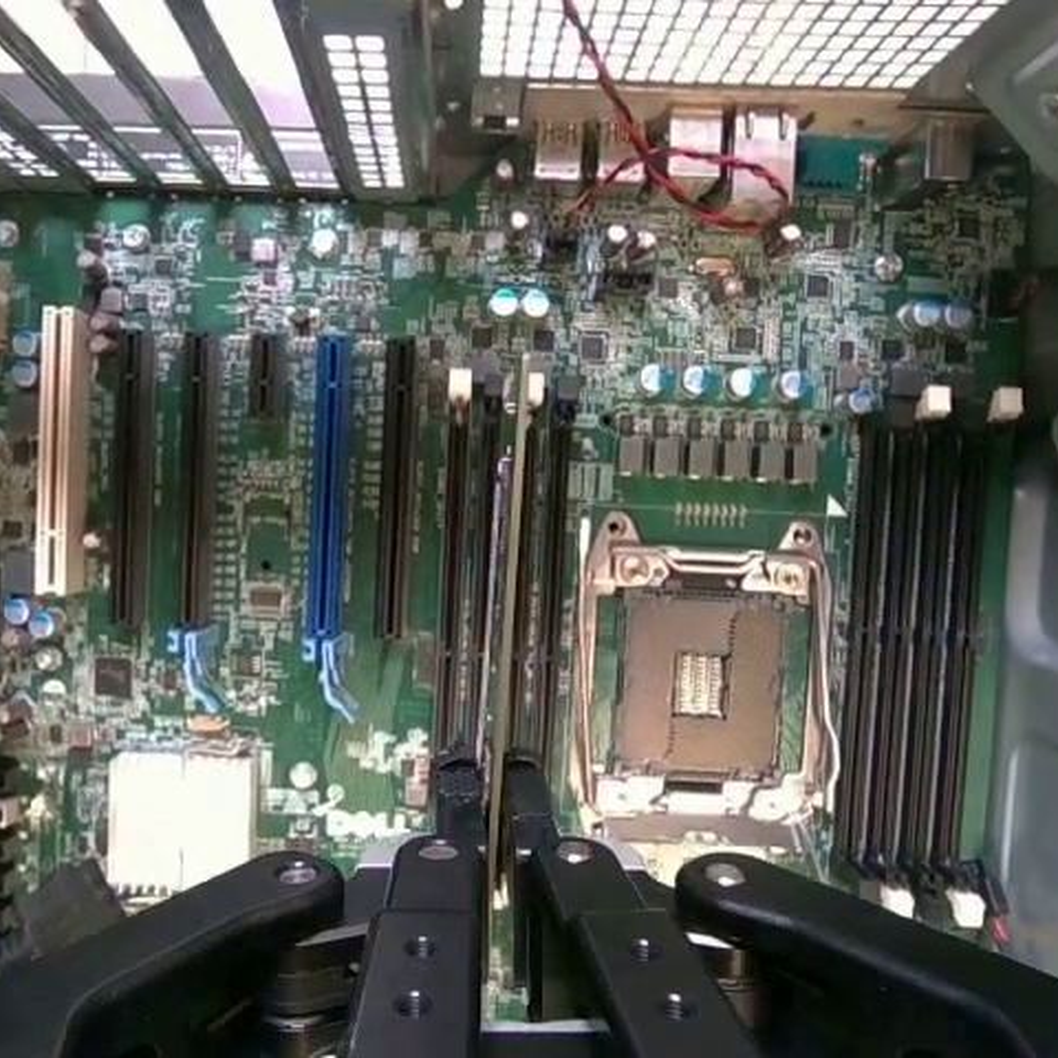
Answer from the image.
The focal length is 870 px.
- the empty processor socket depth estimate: 26.4 cm
